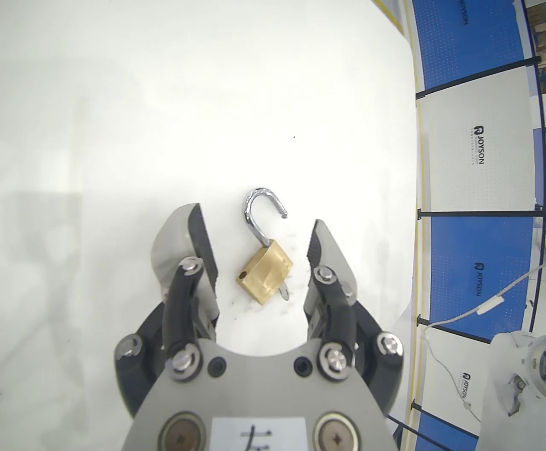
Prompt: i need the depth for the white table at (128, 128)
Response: 4.3 inches.

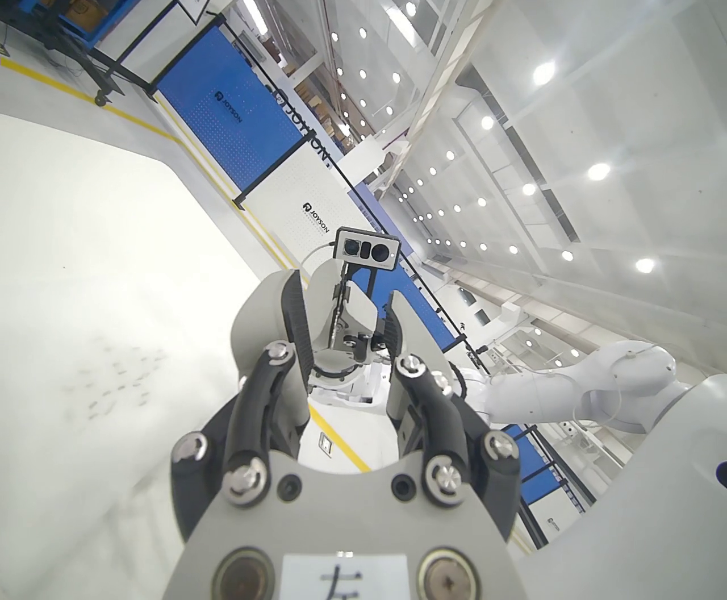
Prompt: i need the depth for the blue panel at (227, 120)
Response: 110.6 inches.

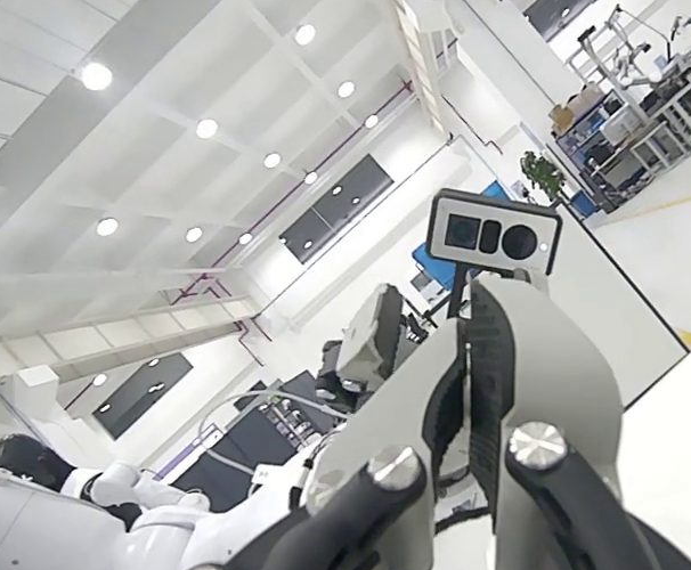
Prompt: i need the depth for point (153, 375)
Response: 246.1 inches.

